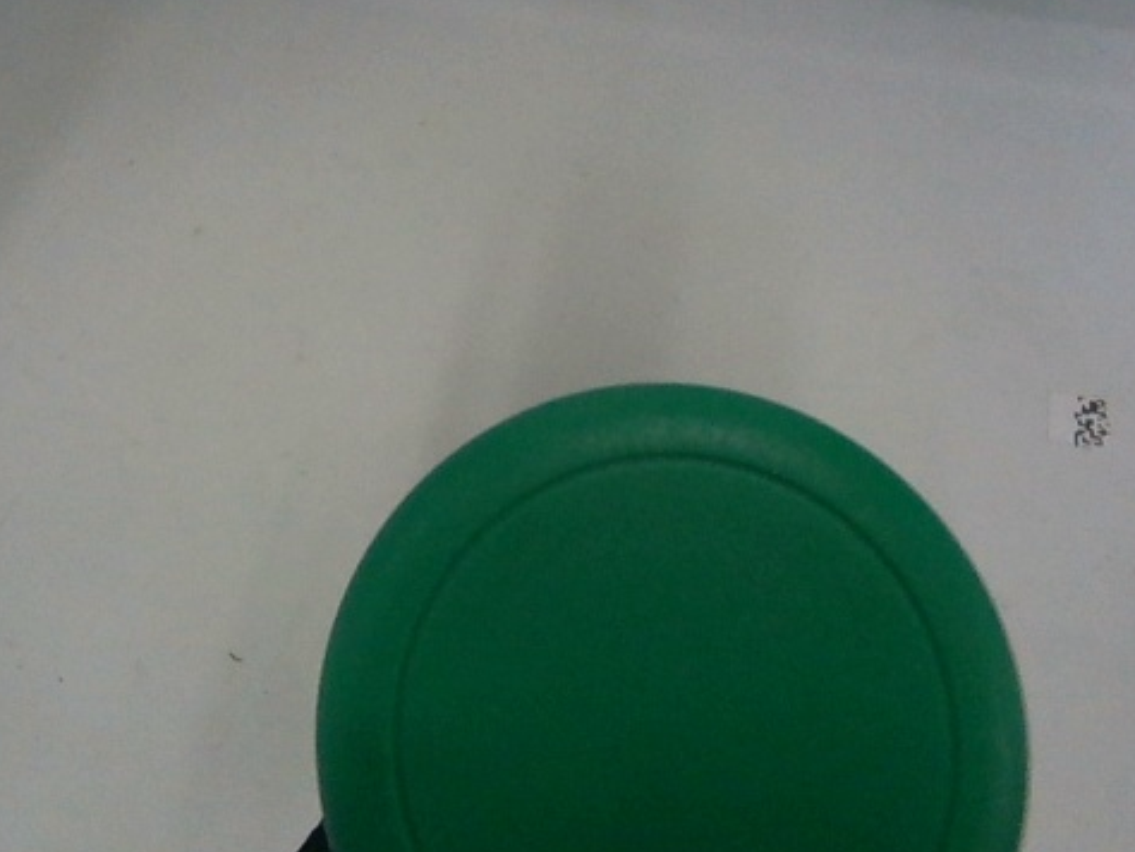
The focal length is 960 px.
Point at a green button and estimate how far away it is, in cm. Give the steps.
Position in the image: (671, 731)
Endpoints: (322, 692), (1018, 692)
Size in pixels = 1018 - 322 = 696 px
Physical size ≈ 4.8 cm
Depth = focal length * physical size / size in pixels = 960 * 4.8 / 696 = 6.6 cm
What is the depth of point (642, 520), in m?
0.065
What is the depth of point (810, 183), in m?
0.337
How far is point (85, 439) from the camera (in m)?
0.277
